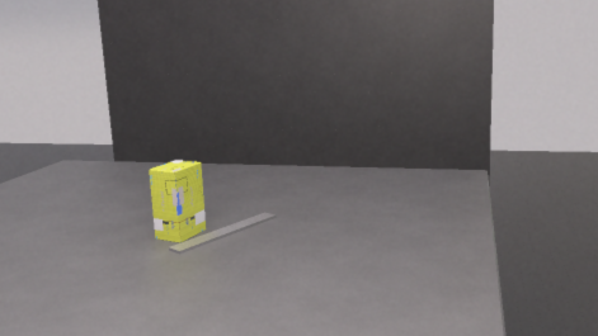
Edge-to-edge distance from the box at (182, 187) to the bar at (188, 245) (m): 0.007
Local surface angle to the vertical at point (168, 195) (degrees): 0
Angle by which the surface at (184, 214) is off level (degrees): 90
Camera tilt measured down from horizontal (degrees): 14
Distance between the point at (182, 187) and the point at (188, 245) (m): 0.064
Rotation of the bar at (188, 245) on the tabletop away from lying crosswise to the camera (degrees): 49
